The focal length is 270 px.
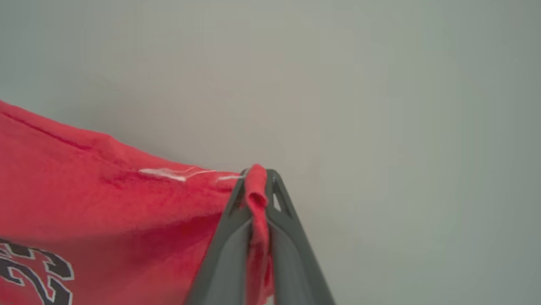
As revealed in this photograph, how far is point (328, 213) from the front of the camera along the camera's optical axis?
0.32 m

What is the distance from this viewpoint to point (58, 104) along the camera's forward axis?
38.7 centimetres

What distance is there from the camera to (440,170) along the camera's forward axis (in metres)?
0.26

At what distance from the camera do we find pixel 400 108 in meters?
0.26

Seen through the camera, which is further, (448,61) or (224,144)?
(224,144)

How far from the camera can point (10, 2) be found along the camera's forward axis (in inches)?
12.62

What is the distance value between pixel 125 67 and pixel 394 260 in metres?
0.40

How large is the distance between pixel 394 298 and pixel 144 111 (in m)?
0.41

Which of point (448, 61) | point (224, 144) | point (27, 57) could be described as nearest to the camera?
point (448, 61)

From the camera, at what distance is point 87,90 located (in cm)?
35.0

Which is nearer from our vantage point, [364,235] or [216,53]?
[216,53]

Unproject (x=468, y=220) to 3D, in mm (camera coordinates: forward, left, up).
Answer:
(267, -192, -66)

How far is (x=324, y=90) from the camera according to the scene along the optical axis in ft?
0.87

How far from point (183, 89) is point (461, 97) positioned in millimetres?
282

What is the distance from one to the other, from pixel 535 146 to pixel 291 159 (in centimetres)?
22.6

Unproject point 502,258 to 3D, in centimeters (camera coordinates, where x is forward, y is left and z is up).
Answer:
(27.6, -23.5, -10.7)

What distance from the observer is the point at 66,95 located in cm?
37.1
